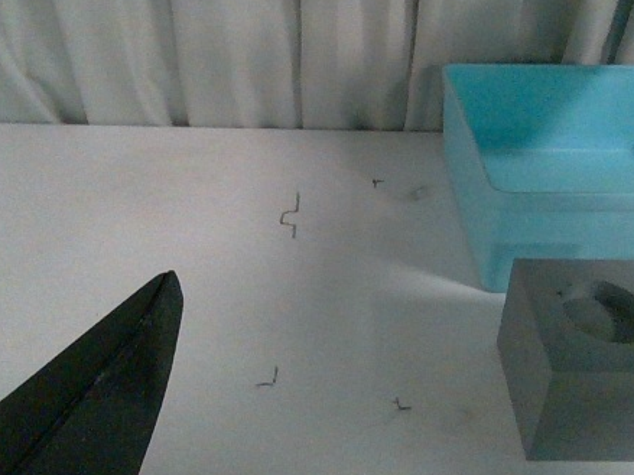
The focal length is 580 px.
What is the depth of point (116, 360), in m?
0.076
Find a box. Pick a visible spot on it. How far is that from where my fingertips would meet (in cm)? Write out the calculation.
Where the fingertips would meet: at (402, 278), depth ≈ 10.2 cm
Box: at (591, 397), depth ≈ 30.6 cm
Forward = object depth - fingertip depth = 30.6 - 10.2 = 20.4 cm
Right of the fingertips ≈ 11.9 cm
Down from the fingertips ≈ 10.7 cm
Straight-line distance = √(forward² + right² + down²) = √(20.4² + 11.9² + 10.7²) = 25.9 cm
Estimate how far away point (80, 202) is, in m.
0.554
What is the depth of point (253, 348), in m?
0.410
